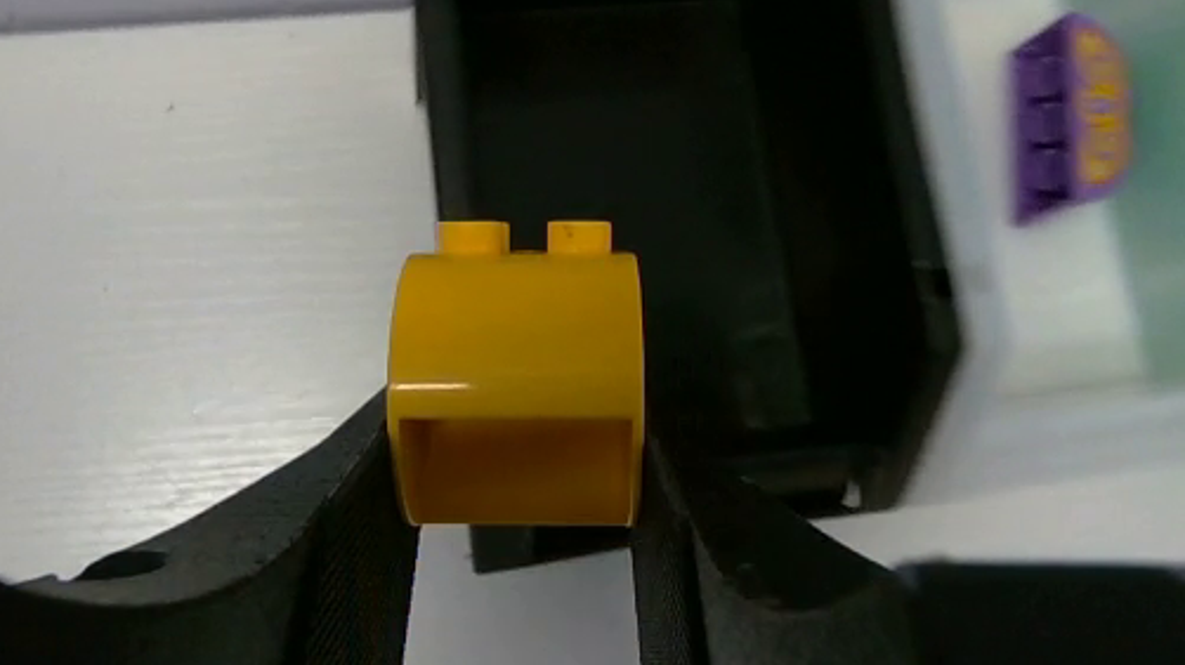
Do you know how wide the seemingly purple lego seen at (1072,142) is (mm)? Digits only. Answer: 34
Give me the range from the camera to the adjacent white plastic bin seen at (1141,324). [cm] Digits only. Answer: 30.5
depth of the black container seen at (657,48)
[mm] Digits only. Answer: 304
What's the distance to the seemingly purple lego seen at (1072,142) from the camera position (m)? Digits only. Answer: 0.284
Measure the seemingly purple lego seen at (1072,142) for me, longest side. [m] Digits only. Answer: 0.061
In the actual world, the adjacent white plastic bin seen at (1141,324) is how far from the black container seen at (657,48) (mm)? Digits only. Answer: 185
